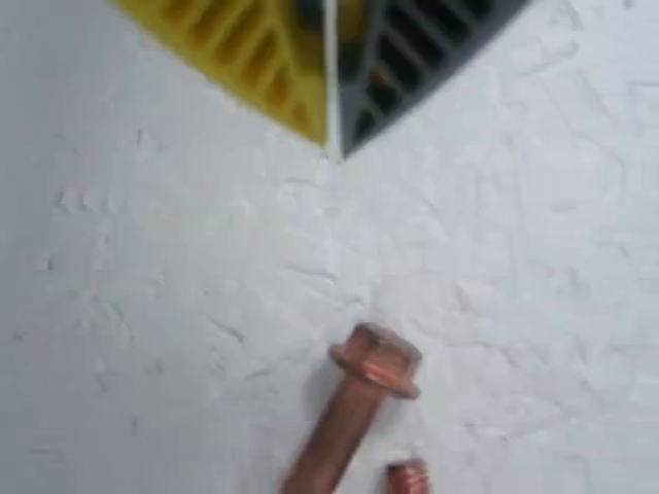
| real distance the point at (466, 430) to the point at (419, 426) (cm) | 2.3 |
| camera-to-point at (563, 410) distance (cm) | 22.4 |
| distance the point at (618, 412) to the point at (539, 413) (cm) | 3.6 |
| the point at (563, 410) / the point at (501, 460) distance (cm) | 3.8 |
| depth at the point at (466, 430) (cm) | 22.6 |
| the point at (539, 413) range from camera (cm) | 22.4 |
